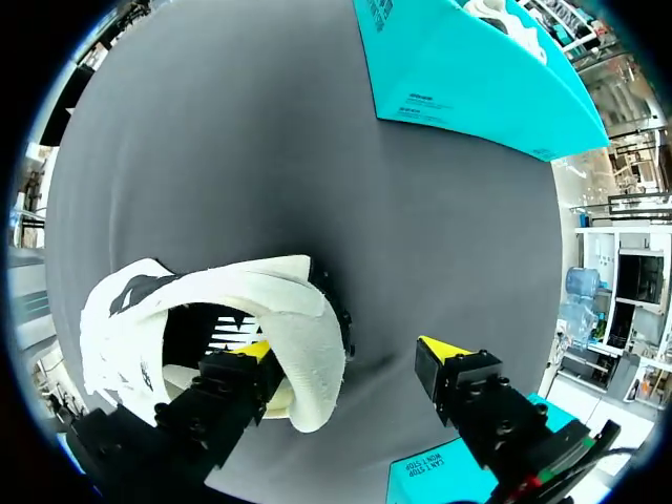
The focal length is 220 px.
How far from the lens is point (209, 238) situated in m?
0.155

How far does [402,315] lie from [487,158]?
203 millimetres

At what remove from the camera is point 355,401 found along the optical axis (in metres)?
0.184

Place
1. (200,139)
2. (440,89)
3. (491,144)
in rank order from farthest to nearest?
(491,144)
(200,139)
(440,89)

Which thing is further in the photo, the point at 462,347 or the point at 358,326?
the point at 462,347

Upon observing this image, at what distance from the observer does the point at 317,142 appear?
168 millimetres

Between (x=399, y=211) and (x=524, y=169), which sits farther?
(x=524, y=169)

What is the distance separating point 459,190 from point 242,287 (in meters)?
0.206

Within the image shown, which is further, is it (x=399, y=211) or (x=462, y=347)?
(x=462, y=347)

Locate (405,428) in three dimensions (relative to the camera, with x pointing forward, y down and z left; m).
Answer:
(0.199, 0.202, -0.063)

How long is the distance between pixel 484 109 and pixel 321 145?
0.501 feet

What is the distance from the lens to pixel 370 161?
0.177 meters

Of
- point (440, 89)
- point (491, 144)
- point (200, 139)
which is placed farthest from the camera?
point (491, 144)

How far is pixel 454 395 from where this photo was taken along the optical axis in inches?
2.56

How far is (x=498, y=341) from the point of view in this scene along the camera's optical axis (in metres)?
0.218

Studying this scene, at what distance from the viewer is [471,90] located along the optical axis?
11.5 centimetres

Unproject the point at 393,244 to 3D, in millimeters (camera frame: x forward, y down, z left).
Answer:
(184, -12, -34)

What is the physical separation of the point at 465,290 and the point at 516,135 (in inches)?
7.59

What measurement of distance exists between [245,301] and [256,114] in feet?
0.565

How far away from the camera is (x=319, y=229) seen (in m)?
0.172

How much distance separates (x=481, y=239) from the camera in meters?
0.203

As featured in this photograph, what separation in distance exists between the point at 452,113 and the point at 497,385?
0.689 ft

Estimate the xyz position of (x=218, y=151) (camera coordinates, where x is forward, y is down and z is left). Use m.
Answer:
(0.152, -0.094, 0.118)
